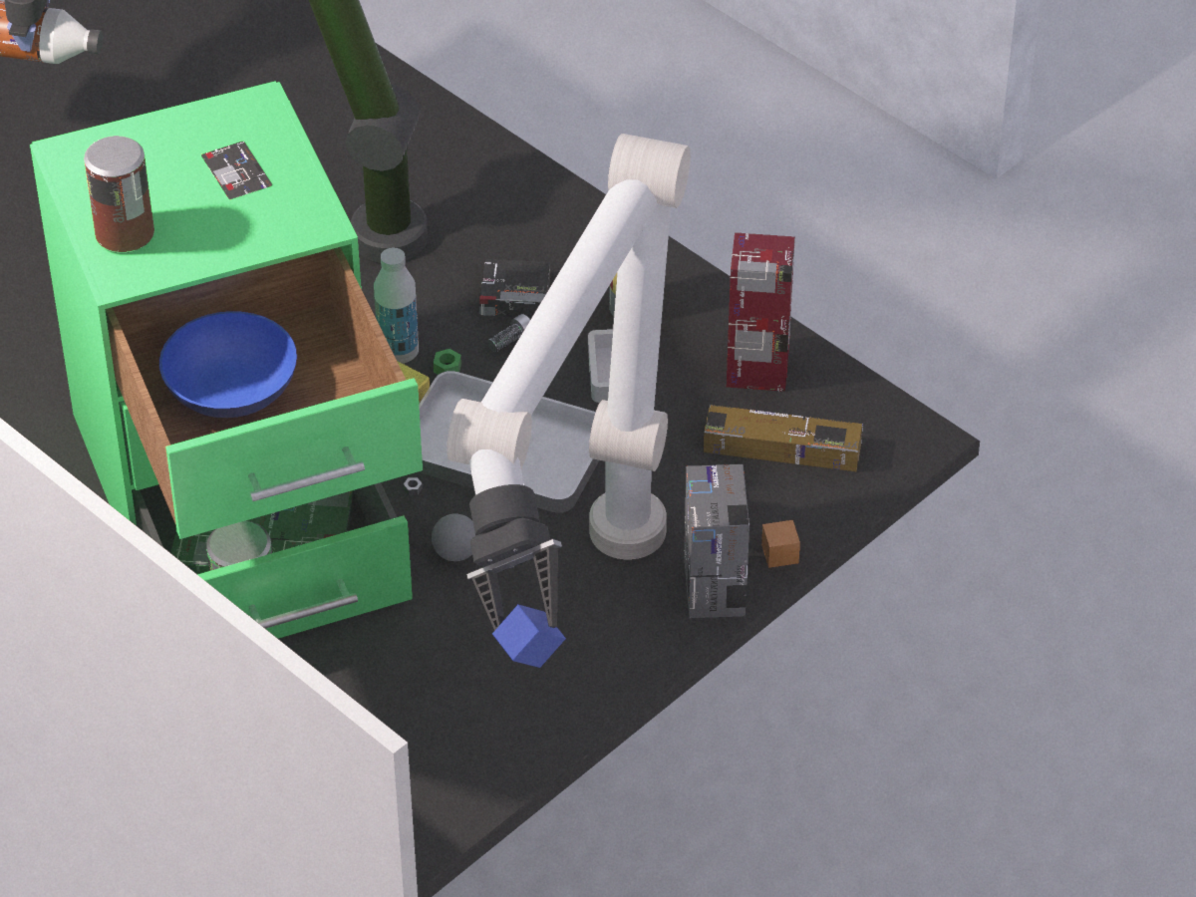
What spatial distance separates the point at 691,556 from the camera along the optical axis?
398.2cm

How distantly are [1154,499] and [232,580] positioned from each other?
6.469 ft

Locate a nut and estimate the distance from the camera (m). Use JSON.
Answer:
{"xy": [447, 358], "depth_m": 4.348}

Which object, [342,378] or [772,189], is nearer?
[342,378]

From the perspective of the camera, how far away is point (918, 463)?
423.3cm

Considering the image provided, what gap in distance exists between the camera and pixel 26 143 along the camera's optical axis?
15.223 feet

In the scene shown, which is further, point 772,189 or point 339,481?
point 772,189

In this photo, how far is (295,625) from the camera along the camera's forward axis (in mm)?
4026

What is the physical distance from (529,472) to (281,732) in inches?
23.79

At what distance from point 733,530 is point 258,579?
0.544 metres

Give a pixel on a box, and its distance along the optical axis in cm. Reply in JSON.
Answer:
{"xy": [759, 311], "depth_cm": 422.1}

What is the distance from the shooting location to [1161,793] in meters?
5.024

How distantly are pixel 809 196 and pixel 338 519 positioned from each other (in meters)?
1.965

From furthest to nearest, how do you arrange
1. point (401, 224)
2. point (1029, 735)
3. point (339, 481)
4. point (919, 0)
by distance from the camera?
point (919, 0) > point (1029, 735) > point (401, 224) > point (339, 481)

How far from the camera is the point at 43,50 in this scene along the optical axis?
14.310 feet

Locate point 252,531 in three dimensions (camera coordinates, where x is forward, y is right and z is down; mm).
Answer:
(3996, -399, 96)

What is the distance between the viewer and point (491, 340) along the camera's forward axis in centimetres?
434.6

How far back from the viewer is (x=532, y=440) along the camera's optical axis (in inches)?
167.60

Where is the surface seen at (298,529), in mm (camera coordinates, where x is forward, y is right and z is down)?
(4121, -357, 97)
